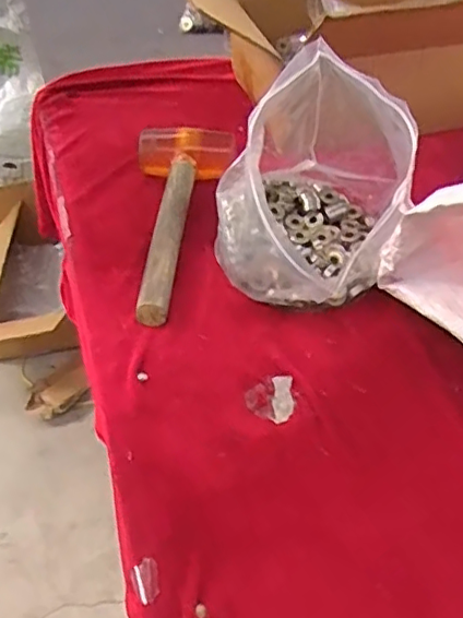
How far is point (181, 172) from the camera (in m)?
0.640
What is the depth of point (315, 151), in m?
0.499
